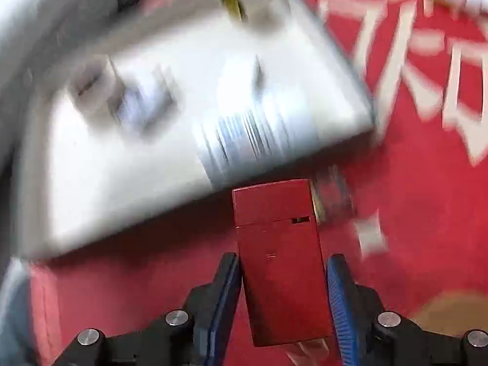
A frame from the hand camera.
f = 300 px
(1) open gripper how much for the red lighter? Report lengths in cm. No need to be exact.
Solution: 3 cm.
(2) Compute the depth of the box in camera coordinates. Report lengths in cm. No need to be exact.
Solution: 22 cm.
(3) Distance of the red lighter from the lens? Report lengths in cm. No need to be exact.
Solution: 11 cm.
